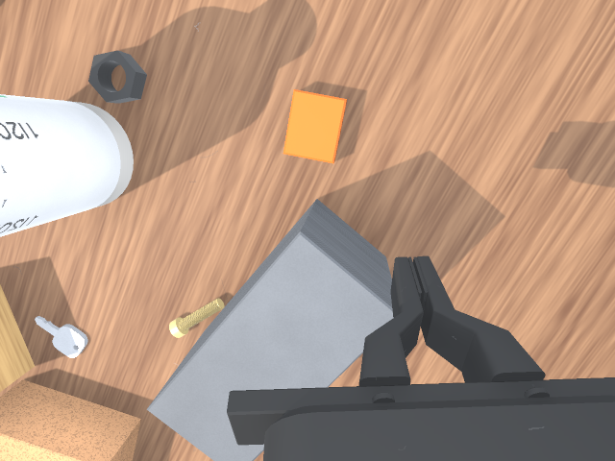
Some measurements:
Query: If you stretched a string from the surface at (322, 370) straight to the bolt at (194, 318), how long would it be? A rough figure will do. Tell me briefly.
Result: Around 12 centimetres.
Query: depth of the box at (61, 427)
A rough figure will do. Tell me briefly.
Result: Close to 28 centimetres.
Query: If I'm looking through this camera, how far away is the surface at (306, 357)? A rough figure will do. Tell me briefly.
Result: It's 18 centimetres away.
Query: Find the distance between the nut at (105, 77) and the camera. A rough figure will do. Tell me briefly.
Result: Looks like 24 centimetres.
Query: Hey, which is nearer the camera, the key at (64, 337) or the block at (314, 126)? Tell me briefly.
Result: The closer one is the block.
